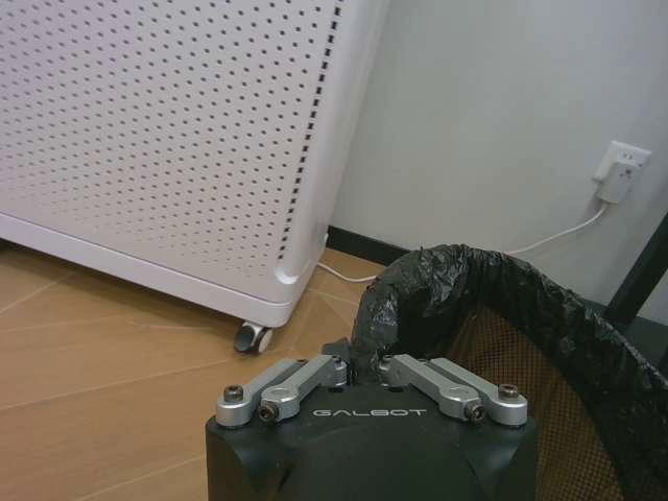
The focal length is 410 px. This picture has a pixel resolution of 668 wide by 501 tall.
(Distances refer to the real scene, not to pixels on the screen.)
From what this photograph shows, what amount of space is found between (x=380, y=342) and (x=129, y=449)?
1.284 ft

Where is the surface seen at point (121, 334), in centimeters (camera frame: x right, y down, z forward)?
(-31.5, 11.5, 60.3)

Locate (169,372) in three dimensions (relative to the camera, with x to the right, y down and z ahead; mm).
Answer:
(-229, 159, 565)

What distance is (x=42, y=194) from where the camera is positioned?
0.595 meters

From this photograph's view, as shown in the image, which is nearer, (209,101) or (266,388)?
(266,388)

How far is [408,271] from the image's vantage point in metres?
0.241

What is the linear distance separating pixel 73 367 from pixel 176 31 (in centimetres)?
43.8

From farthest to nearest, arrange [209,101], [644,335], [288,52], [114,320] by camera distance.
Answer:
[644,335], [114,320], [209,101], [288,52]

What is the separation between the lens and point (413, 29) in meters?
0.855

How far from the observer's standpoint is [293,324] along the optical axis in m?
0.741

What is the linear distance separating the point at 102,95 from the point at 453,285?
508 millimetres

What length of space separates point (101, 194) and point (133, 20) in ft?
0.763

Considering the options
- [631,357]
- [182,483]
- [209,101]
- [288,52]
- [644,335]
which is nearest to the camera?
[631,357]

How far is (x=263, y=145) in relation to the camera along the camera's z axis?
0.510 m

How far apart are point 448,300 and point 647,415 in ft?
0.436

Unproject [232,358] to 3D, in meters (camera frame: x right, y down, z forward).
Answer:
(-0.156, 0.154, 0.619)

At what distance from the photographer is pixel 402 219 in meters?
1.017

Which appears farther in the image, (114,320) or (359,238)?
(359,238)

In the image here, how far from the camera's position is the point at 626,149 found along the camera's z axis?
0.862 metres

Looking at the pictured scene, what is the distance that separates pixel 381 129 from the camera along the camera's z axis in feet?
3.097

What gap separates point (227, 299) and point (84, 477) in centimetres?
26.8

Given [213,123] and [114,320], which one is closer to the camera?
[213,123]

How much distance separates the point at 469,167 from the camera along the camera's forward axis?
0.941m
